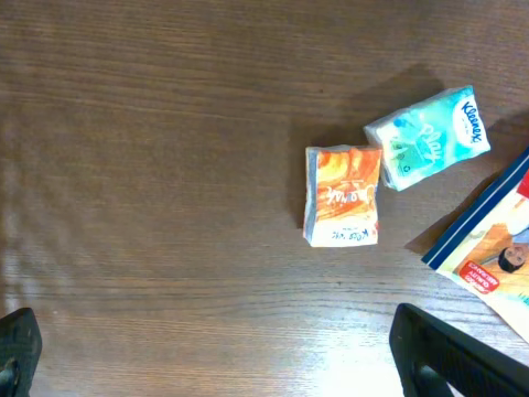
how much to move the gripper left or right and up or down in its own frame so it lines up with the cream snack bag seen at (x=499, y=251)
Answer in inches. 8.7 inches right; 3.4 inches down
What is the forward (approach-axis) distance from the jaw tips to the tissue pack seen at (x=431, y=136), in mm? ~182 millimetres
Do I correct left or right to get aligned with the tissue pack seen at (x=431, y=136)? right
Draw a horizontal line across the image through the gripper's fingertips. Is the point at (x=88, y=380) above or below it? below
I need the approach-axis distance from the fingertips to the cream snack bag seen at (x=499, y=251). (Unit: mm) ~161 millimetres
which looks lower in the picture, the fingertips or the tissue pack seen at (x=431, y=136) the fingertips
